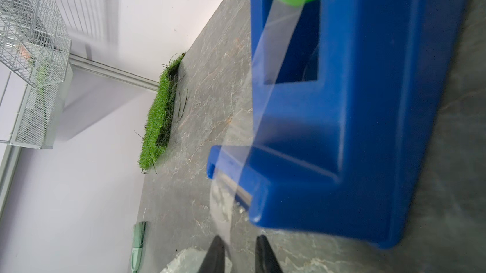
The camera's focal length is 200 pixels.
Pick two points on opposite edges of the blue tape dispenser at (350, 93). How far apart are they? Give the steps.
Actual span ≈ 6.5 cm
Opposite edges: (251, 71), (435, 112)
Apparent span = √((435 − 251)² + (112 − 71)²) = 189 px
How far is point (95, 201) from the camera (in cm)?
69.2
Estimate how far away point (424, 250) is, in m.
0.07
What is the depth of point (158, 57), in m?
0.60
